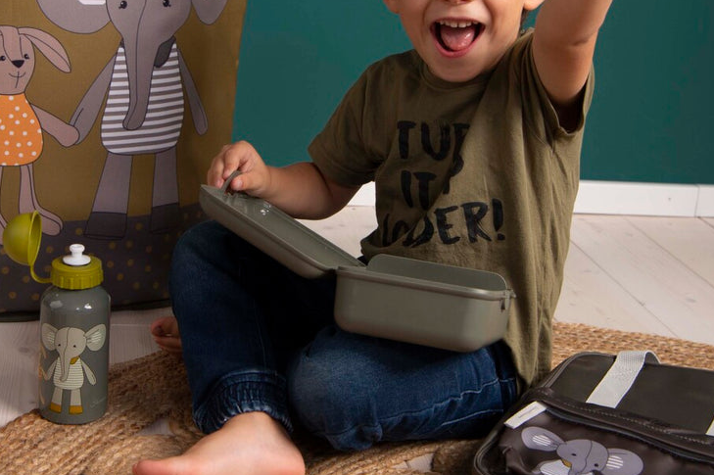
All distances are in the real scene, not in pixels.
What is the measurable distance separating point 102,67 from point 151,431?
42 centimetres

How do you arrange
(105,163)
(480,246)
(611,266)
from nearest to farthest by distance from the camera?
1. (480,246)
2. (105,163)
3. (611,266)

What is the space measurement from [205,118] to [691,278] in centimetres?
76

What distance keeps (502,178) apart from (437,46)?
0.14m

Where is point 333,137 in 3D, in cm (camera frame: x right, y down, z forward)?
(-3, -11, 124)

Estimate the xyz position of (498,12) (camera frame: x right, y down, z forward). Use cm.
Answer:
(13, -21, 106)

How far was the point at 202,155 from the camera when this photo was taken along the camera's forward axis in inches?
55.2

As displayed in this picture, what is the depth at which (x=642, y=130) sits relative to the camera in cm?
194

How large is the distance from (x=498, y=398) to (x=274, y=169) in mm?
329

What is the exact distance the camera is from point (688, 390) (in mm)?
1081

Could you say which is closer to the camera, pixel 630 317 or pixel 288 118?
pixel 630 317

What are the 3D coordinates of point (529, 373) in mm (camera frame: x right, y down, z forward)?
(163, 129, 1123)

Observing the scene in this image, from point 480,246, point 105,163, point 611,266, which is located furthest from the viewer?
point 611,266

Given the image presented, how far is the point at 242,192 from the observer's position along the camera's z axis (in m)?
1.14

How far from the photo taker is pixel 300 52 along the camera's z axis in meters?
1.79

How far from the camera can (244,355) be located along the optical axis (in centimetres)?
110

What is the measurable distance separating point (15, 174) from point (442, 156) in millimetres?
488

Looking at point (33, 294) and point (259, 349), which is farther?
point (33, 294)

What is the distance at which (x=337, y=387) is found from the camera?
1040 mm

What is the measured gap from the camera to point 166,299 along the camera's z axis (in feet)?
4.67

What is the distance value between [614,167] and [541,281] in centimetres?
90

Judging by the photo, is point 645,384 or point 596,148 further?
point 596,148

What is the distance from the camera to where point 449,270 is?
1.03 m
